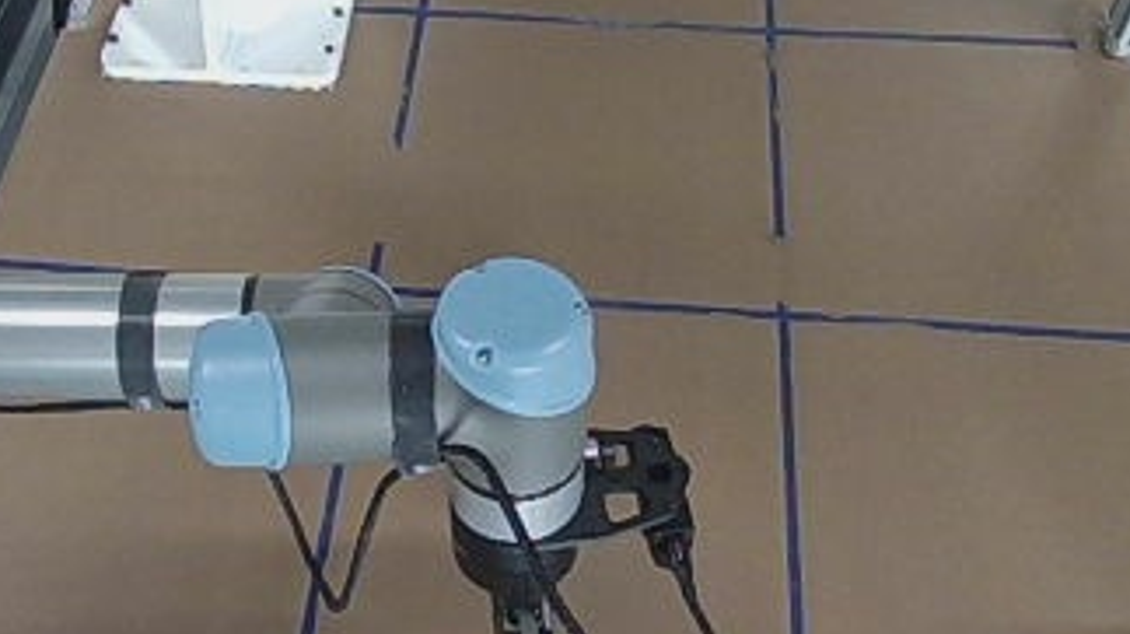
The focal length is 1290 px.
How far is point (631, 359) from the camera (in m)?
1.21
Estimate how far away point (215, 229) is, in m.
1.30
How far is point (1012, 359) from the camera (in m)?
1.21
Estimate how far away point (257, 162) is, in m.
1.35
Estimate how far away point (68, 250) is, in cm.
128.0
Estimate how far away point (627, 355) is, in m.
1.21
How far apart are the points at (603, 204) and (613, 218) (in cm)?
2.0
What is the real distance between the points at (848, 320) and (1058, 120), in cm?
37.3
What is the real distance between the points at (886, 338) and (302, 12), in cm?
73.9
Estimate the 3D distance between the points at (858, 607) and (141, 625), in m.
0.59
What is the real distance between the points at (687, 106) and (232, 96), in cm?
49.4
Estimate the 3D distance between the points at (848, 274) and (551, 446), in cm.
70.4
